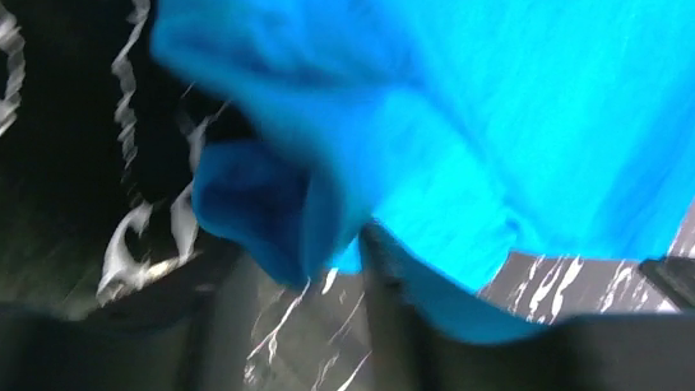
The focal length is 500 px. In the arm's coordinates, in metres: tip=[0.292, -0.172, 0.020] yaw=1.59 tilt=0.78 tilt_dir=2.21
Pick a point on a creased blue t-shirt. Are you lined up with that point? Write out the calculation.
Creased blue t-shirt: pixel (463, 46)
Where the gripper would land, going straight down: (308, 230)
Gap right in the picture ≈ 0.077 m
Gap up in the picture ≈ 0.045 m
Picture right, in the arm's axes = (cos(yaw), sin(yaw)) = (cos(1.59), sin(1.59)) = (-0.019, 1.000)
Picture up, in the arm's axes = (-sin(yaw), cos(yaw)) = (-1.000, -0.019)
Move = gap right × picture right + gap up × picture up = 0.077 × (-0.019, 1.000) + 0.045 × (-1.000, -0.019) = (-0.046, 0.076) m
Target = tip + move = (0.292, -0.172) + (-0.046, 0.076) = (0.246, -0.096) m
Distance to move = √((-0.046)² + 0.076²) = 0.089 m
Lined up (within 0.02 m)? 0.089 ≥ 0.02, so no
